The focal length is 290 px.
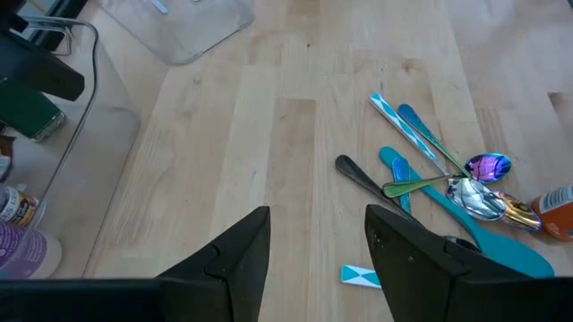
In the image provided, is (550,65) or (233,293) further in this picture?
(550,65)

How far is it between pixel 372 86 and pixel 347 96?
3.4 cm

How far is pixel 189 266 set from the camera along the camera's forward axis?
2.47 inches

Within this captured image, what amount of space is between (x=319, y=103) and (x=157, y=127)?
18.5cm

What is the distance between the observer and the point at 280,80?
0.35 m

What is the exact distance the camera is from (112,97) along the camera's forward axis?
0.34m

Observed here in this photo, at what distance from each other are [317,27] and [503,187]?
296 millimetres

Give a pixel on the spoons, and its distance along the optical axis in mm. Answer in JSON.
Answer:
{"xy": [452, 180], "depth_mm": 288}

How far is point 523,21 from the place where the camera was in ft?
1.33

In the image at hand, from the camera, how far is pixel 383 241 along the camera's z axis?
3.49 inches

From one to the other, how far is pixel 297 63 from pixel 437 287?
341 millimetres

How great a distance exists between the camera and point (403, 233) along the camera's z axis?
0.08 m

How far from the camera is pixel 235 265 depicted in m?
0.06

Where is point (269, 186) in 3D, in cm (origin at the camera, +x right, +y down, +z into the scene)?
(-2.0, 2.3, 28.9)

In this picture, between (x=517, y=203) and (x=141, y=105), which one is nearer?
(x=517, y=203)

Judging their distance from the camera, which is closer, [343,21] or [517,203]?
[517,203]

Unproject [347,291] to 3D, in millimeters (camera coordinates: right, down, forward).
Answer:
(50, 108, 245)

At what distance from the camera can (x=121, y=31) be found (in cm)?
39.3
